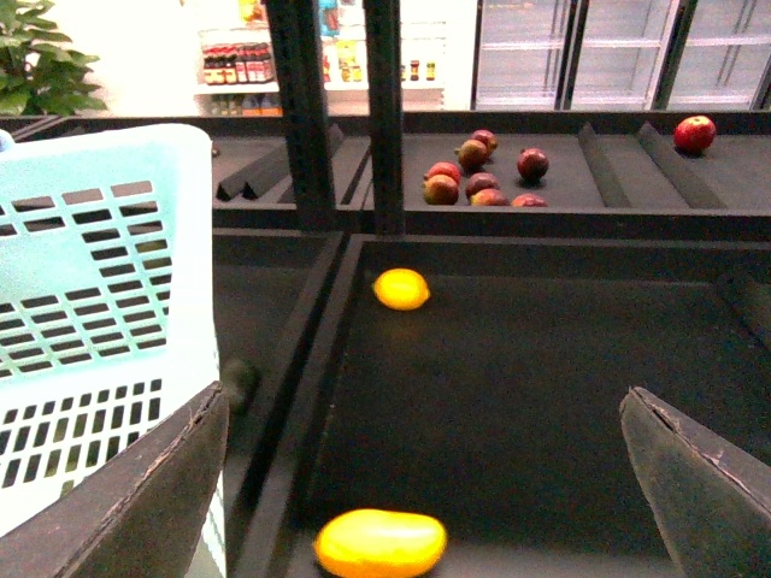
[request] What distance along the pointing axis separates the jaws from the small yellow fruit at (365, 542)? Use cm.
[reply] 17.5
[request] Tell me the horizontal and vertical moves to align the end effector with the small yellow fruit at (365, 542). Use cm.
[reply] left: 2.6, then down: 32.3
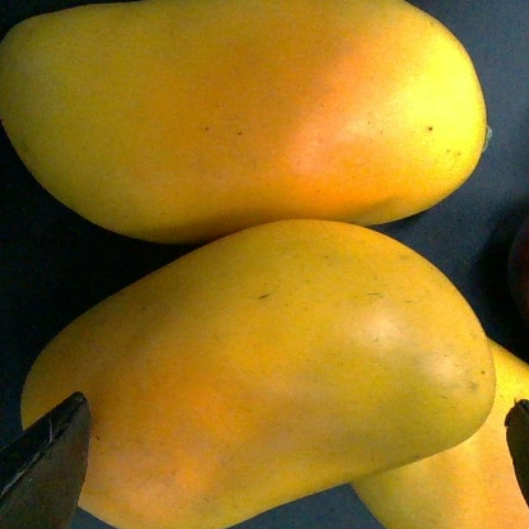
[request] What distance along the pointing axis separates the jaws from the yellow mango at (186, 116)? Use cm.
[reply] 3.0
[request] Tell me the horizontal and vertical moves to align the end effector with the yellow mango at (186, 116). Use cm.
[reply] left: 2.2, then up: 5.1
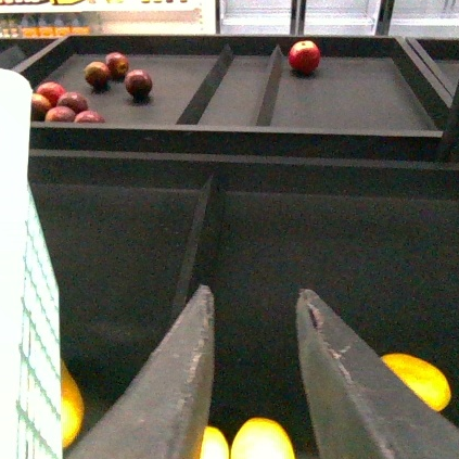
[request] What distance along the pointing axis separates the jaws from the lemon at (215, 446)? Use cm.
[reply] 18.6
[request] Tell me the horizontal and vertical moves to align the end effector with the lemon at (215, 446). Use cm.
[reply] left: 1.3, then down: 36.9
